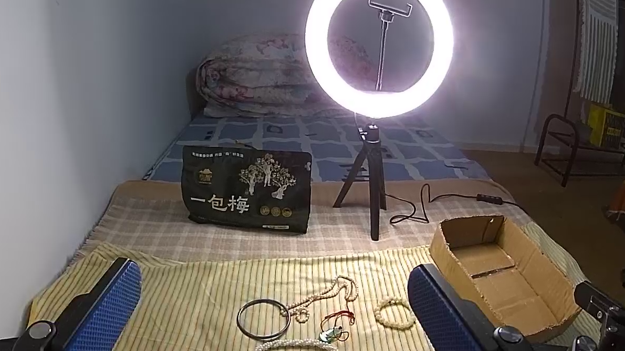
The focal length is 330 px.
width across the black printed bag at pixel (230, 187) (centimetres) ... 14
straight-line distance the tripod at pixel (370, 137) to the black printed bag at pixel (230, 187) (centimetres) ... 26
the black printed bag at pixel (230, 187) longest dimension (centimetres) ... 24
